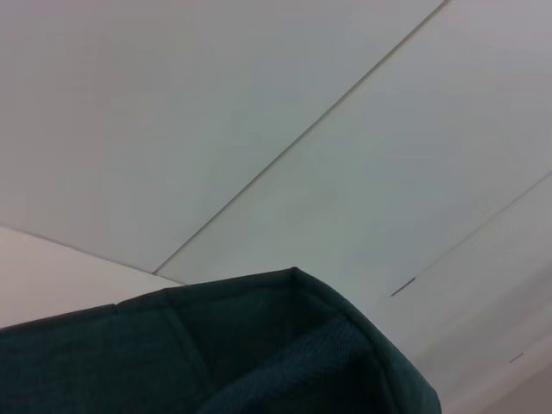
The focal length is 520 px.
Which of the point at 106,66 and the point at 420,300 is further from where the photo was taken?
the point at 420,300

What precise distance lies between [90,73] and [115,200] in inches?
4.55

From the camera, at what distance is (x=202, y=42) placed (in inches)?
14.18

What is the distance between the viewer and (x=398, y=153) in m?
0.532

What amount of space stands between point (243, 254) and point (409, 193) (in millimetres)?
200

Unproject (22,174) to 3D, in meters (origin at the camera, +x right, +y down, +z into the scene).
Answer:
(-0.176, -0.025, 0.377)

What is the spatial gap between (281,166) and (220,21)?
6.10 inches

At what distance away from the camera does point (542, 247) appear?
0.877 meters

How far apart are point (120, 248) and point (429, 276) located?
48.1 cm

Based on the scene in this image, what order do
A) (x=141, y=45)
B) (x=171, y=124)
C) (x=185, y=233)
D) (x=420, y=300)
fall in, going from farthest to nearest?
(x=420, y=300) → (x=185, y=233) → (x=171, y=124) → (x=141, y=45)

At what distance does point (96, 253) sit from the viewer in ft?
1.505

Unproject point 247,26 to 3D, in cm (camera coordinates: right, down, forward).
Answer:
(-1.6, -12.7, 36.5)

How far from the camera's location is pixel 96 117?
0.368 meters

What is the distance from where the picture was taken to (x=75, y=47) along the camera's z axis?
0.329 m

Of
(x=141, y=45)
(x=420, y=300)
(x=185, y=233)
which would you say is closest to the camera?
(x=141, y=45)

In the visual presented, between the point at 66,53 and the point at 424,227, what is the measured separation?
0.478 metres

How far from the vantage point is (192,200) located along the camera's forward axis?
0.461 meters

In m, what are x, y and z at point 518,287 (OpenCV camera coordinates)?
(0.454, 0.143, 0.970)

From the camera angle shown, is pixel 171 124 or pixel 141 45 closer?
pixel 141 45

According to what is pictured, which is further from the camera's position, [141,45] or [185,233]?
[185,233]

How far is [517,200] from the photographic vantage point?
714 mm

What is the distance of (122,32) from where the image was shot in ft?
1.096

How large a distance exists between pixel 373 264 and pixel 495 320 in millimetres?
510
